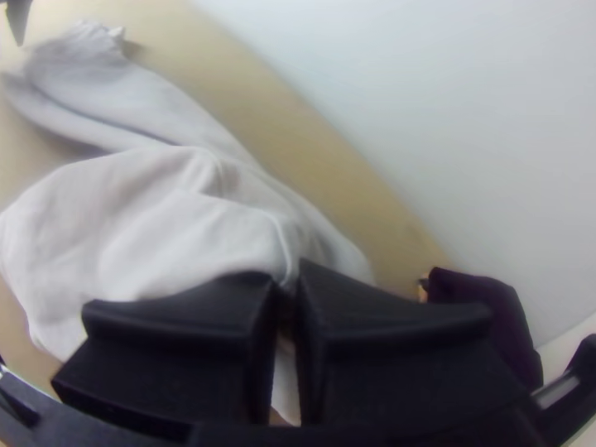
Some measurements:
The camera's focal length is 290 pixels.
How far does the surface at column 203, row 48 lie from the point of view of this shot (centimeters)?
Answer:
43 cm from the camera.
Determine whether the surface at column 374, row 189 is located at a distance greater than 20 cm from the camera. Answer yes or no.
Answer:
yes
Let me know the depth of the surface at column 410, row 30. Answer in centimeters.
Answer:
Around 47 cm.
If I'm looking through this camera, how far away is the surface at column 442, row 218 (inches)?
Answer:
24 in or so.
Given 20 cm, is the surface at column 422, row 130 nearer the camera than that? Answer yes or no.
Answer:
no
